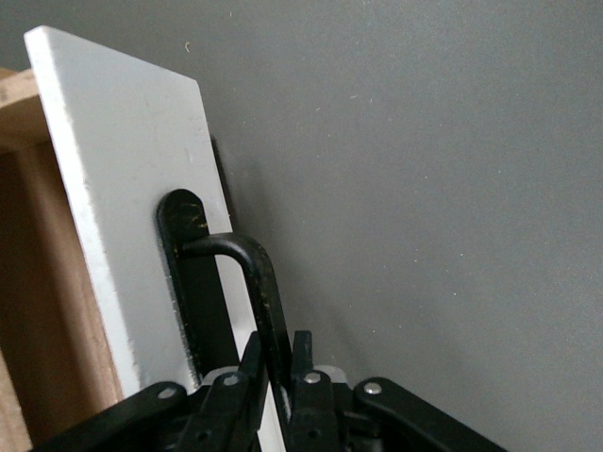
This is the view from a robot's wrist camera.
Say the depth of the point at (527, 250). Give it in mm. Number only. 271
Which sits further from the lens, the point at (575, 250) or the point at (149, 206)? point at (575, 250)
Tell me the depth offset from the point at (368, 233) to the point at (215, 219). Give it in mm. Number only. -108
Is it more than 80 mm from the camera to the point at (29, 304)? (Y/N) Y.
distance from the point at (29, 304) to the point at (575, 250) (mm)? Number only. 353
